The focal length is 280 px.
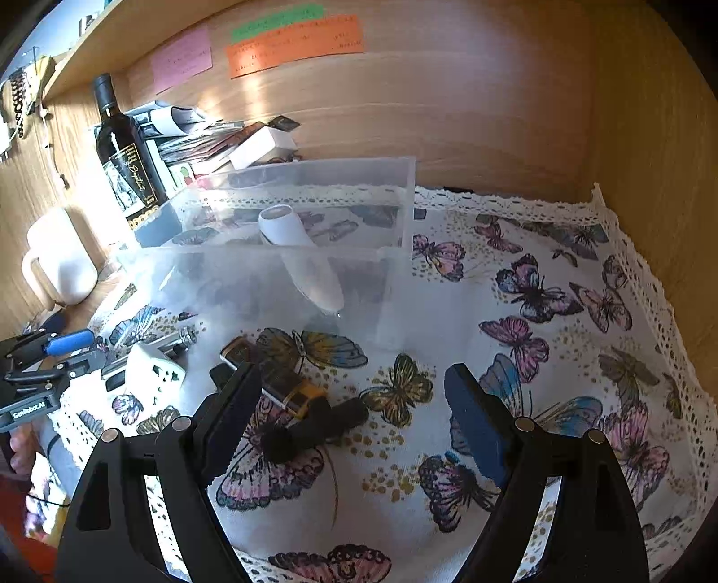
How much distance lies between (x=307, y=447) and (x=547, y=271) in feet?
0.779

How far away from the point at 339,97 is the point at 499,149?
0.227 meters

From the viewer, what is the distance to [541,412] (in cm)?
12.5

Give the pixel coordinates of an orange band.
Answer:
[287, 385]

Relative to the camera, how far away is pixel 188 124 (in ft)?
0.965

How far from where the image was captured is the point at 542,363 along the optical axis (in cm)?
14.8

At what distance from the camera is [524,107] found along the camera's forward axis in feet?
0.802

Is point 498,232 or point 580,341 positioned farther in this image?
point 498,232

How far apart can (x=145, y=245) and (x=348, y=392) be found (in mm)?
239

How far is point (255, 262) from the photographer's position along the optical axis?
14.9 cm

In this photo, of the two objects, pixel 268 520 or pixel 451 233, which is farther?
pixel 451 233

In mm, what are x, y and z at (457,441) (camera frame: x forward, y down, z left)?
(126, 76, -56)

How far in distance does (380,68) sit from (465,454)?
15.83 inches

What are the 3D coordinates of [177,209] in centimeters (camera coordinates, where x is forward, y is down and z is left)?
(25.8, -10.0, 19.7)

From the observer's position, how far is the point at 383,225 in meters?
0.282

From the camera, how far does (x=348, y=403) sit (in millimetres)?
147

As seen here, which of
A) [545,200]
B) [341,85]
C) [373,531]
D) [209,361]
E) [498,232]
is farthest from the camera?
[545,200]

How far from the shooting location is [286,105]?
32.3cm
